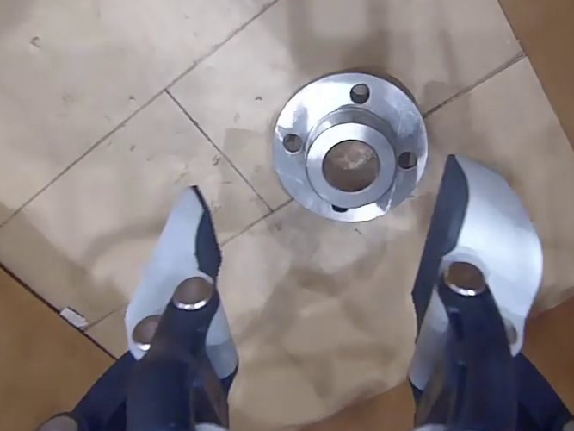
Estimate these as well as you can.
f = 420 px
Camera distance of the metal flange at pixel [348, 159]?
about 14.7 cm

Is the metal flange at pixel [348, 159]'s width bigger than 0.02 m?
yes

